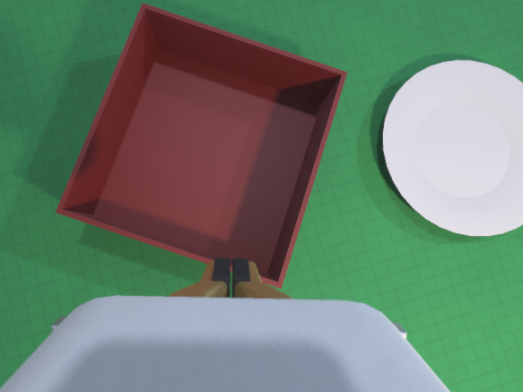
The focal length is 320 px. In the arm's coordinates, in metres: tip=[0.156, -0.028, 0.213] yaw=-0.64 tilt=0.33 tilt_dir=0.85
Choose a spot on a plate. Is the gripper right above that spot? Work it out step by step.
Plate: at (459, 146)
Going straight down, the gripper lands at: (226, 258)
Error right in the image ≈ 0.230 m
Error up in the image ≈ 0.116 m
Image right, in the arm's axes = (cos(yaw), sin(yaw)) = (cos(-0.64), sin(-0.64)) = (0.802, -0.597)
Image up, in the arm's axes = (-sin(yaw), cos(yaw)) = (0.597, 0.802)
Move = error right × image right + error up × image up = 0.230 × (0.802, -0.597) + 0.116 × (0.597, 0.802) = (0.254, -0.044) m
Goal = tip + move = (0.156, -0.028) + (0.254, -0.044) = (0.410, -0.072) m
Distance to move = √(0.254² + (-0.044)²) = 0.258 m
Lined up (within 0.02 m)? 0.258 ≥ 0.02, so no
